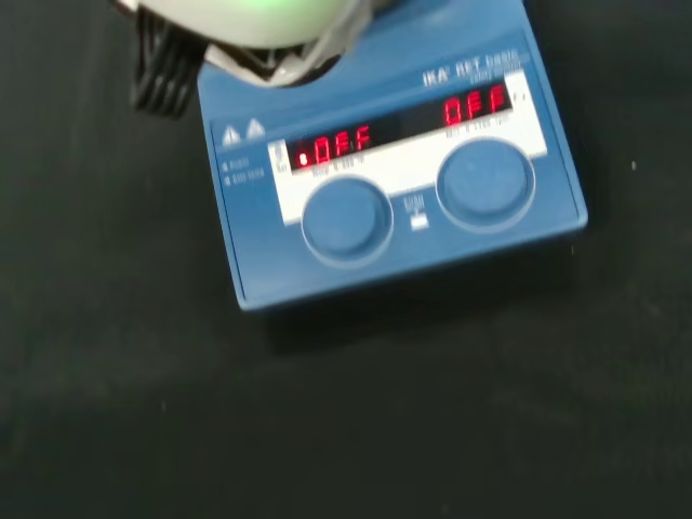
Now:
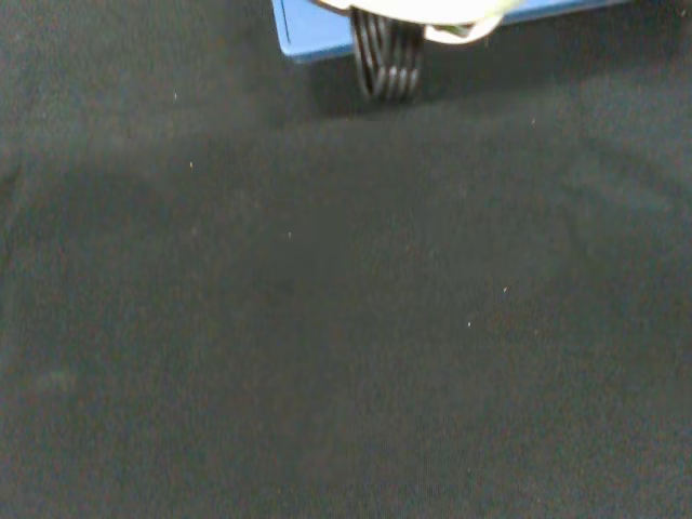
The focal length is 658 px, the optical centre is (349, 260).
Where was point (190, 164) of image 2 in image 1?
[164, 408]
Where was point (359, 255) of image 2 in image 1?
[316, 484]
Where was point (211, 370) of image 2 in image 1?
out of view
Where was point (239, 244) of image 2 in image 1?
[207, 482]
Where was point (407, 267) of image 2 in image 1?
[360, 493]
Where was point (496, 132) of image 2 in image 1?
[428, 360]
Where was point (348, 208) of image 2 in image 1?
[304, 438]
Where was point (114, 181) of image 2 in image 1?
[95, 429]
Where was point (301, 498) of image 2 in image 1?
out of view
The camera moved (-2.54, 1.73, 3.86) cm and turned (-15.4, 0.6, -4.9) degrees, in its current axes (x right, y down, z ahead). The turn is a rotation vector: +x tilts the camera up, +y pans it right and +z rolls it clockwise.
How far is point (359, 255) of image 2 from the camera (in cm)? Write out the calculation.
Match in image 1: (316, 484)
Lens distortion: small
Corrected for the turn = (316, 484) rotated by (15.4, -0.6, 4.9) degrees = (300, 296)
Shift in x = 300 - 359 = -59 px
Pixels from centre = 300 - 349 = -49 px
Depth = (focal length * move right - pixels from centre * move ahead) / shift = (658 * (-2.54) - (-49) * 3.86) / (-59) = (-1671.32 - (-189.14)) / (-59) = -1482.18 / (-59) = 25.1 cm
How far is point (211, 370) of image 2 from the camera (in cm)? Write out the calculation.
Match in image 1: out of view, so can't triangulate
Estimated depth ≈ 25.6 cm
